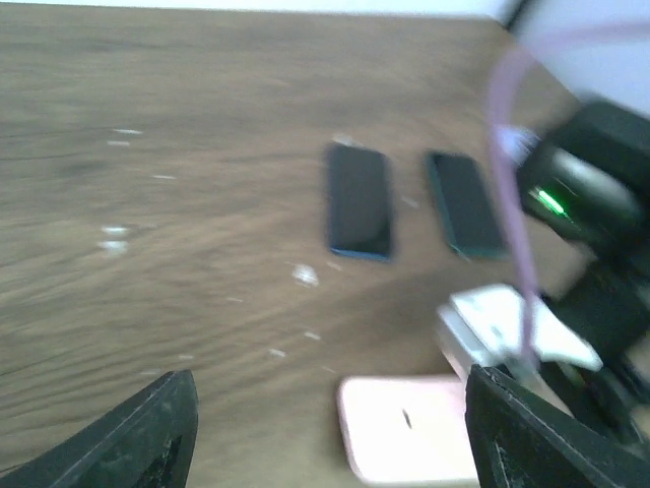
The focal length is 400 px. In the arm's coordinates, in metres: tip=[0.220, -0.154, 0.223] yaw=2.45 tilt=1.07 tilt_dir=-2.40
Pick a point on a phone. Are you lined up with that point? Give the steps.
Phone: pixel (360, 218)
Spot straight below the gripper: (253, 479)
Offset right in the image: about 0.081 m
Offset up in the image: about 0.230 m
Image right, in the arm's axes = (cos(yaw), sin(yaw)) = (cos(2.45), sin(2.45)) = (-0.770, 0.638)
Image up, in the arm's axes = (-sin(yaw), cos(yaw)) = (-0.638, -0.770)
Move = offset right * image right + offset up * image up = 0.081 * (-0.770, 0.638) + 0.230 * (-0.638, -0.770) = (-0.209, -0.125) m
Target = tip + move = (0.220, -0.154) + (-0.209, -0.125) = (0.011, -0.279) m
Length of the move = sqrt((-0.209)^2 + (-0.125)^2) = 0.244 m
Lined up (within 0.02 m)? 0.244 >= 0.02, so no
